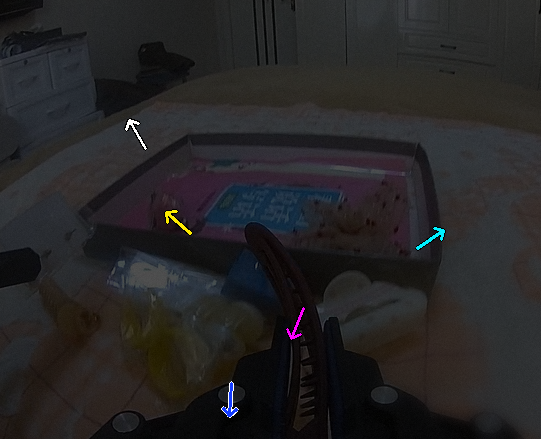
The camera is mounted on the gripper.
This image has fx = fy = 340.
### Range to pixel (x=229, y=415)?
approximately 69 mm

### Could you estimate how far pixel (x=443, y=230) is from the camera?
approximately 268 mm

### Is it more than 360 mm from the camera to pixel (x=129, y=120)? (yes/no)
yes

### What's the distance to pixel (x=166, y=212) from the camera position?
approximately 293 mm

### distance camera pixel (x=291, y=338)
approximately 100 mm

